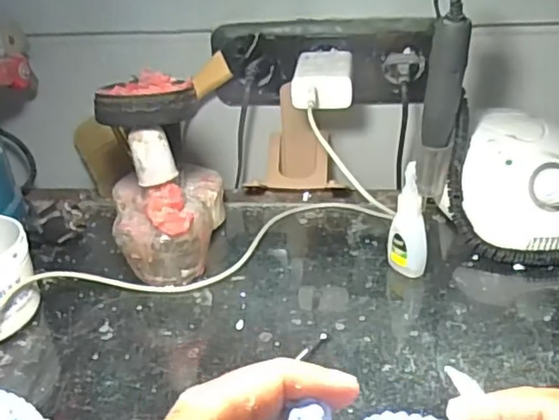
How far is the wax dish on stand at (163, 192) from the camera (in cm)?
47.2
